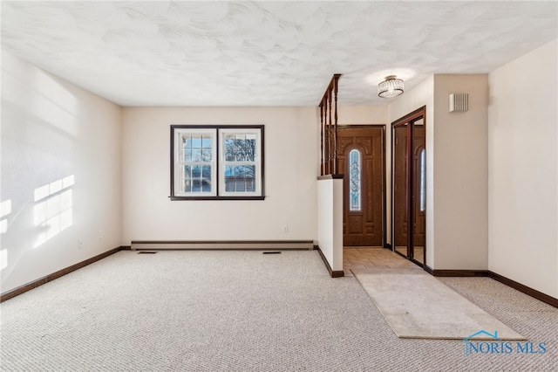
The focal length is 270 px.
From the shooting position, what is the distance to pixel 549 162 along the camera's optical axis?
2713 mm

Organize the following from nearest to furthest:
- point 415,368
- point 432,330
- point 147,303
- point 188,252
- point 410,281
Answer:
point 415,368, point 432,330, point 147,303, point 410,281, point 188,252

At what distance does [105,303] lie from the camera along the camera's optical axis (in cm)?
274

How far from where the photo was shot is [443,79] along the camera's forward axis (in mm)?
3510

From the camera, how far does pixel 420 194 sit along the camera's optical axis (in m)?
4.41

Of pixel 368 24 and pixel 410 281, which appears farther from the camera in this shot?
pixel 410 281

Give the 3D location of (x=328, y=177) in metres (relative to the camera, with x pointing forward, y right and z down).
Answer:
(3.78, 0.68, -0.12)

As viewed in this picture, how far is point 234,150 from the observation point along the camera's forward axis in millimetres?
5031

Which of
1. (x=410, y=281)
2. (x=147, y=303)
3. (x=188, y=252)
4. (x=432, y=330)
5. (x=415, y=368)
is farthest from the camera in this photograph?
(x=188, y=252)

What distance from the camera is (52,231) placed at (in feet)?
11.3

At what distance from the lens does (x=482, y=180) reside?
3.48 m

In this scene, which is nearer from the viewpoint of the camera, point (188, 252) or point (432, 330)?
point (432, 330)

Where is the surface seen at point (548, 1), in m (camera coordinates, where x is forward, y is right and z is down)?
(2.05, 2.03, -1.39)

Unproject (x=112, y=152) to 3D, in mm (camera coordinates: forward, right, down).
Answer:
(4691, -2863, -579)

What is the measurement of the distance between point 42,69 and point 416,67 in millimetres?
4513

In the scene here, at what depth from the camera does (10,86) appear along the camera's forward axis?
2895mm

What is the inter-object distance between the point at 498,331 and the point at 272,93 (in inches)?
147

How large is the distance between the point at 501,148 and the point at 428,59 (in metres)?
1.40

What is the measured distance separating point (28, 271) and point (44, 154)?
54.1 inches

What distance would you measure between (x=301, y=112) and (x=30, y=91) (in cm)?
375

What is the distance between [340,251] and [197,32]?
9.48ft

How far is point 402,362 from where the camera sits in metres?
1.81

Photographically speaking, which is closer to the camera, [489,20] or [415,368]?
[415,368]
